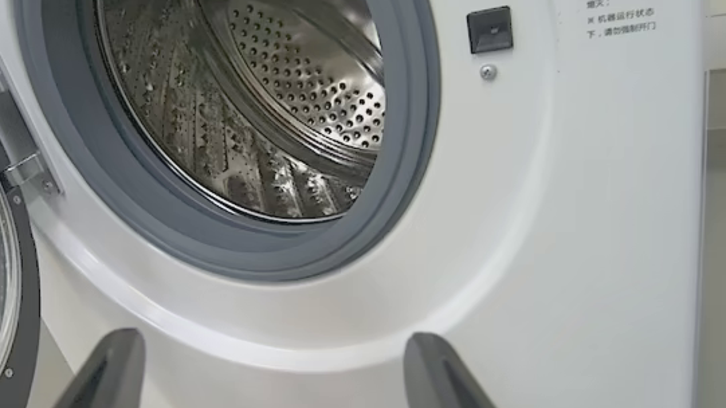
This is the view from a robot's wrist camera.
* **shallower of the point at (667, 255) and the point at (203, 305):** point at (667, 255)
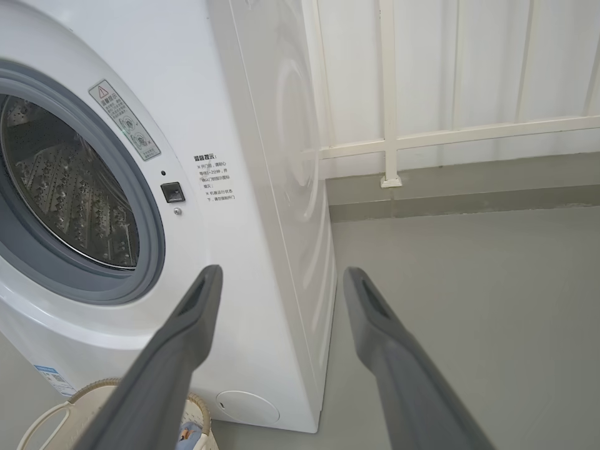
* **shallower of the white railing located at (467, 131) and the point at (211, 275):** point at (211, 275)
